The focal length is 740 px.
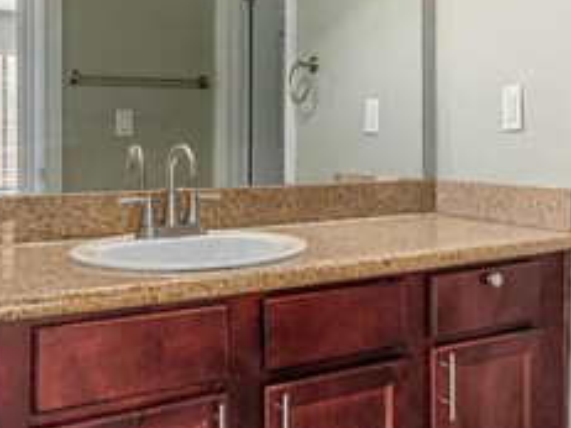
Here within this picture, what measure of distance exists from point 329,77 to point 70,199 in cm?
79

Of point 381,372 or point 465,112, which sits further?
point 465,112

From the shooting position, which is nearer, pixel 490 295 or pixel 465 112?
pixel 490 295

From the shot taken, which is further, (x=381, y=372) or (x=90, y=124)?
(x=90, y=124)

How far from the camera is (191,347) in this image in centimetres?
135

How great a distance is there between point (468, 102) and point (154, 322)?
3.90 ft

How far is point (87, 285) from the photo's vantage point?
1276 millimetres

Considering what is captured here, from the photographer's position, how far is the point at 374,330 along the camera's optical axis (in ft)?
5.00

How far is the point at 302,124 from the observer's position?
81.9 inches

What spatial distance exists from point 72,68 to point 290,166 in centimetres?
62

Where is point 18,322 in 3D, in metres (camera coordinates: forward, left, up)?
(1.22, 0.40, -0.16)

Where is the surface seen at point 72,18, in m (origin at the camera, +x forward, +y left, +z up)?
(1.82, 0.51, 0.48)

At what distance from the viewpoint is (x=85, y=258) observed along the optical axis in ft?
4.91

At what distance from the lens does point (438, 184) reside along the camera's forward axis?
2.23m

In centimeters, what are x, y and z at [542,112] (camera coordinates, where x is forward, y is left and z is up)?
(183, -66, 26)

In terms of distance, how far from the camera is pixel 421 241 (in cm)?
171

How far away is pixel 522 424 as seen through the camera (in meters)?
1.74

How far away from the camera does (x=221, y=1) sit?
6.51 feet

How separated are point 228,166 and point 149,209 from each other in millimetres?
294

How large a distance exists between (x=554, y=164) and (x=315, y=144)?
663 millimetres

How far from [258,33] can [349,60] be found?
294 mm
